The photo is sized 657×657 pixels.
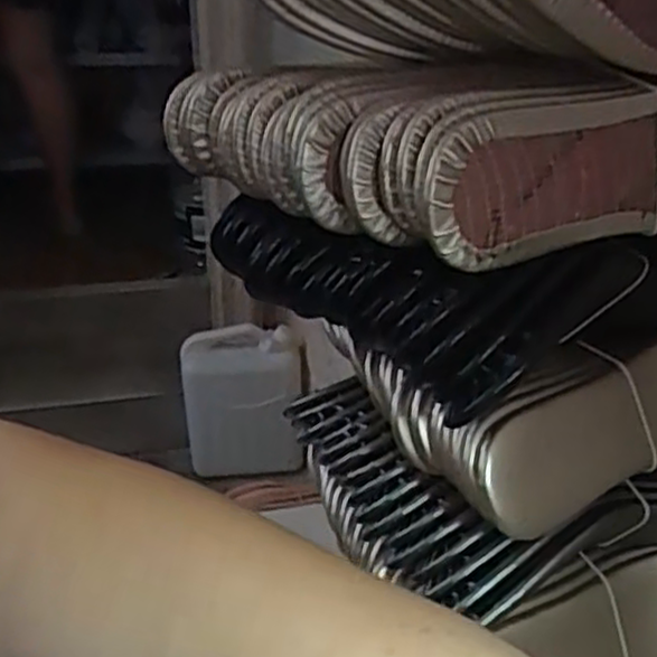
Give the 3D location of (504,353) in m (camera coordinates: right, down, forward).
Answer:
(0.063, 0.009, 0.289)

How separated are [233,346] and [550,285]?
5.195 feet

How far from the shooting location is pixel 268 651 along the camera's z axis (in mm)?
222

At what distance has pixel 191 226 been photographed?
7.279 ft

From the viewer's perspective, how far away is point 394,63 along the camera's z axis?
1.296 ft

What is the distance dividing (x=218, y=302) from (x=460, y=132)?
1901 millimetres

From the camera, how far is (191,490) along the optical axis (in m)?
0.280

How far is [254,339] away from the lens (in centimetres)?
183.1

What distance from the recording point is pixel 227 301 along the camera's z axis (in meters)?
2.147

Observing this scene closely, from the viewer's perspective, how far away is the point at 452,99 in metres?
0.288

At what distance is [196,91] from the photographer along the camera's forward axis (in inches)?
15.47

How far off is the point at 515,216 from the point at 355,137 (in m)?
0.065

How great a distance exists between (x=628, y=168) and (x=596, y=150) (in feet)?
0.053

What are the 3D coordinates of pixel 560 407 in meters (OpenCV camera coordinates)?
(0.103, 0.036, 0.352)

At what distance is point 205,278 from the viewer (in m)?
2.184

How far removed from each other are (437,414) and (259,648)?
160 mm

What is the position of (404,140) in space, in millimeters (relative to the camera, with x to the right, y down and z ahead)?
(27, -65, 296)

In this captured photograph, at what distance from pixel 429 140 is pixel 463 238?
35 mm
